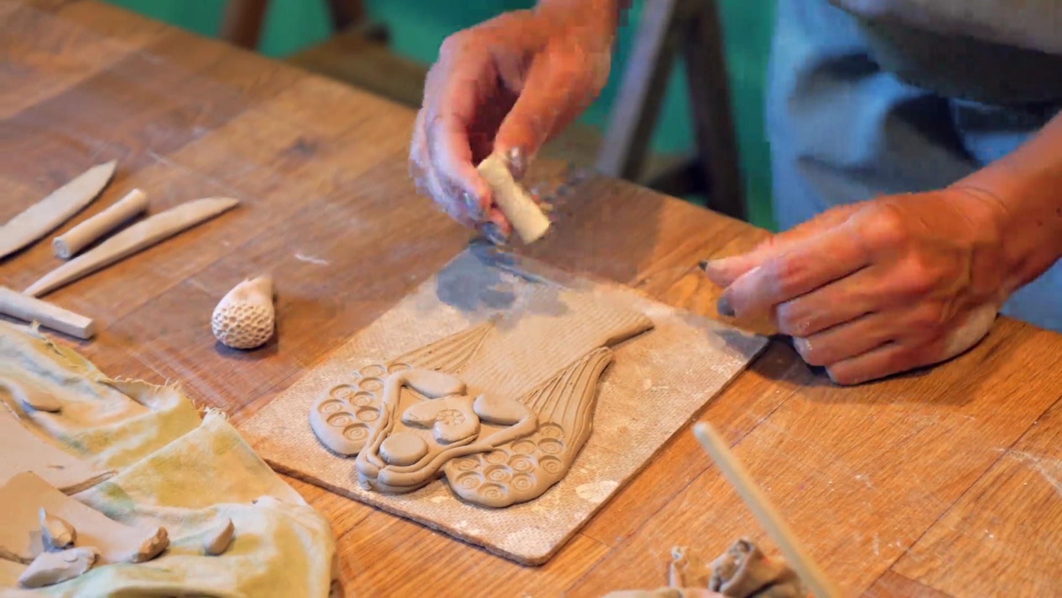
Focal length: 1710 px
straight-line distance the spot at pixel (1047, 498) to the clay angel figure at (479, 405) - 9 inches
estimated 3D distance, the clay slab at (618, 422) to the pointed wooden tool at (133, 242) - 11 inches
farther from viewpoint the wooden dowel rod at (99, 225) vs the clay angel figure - The wooden dowel rod
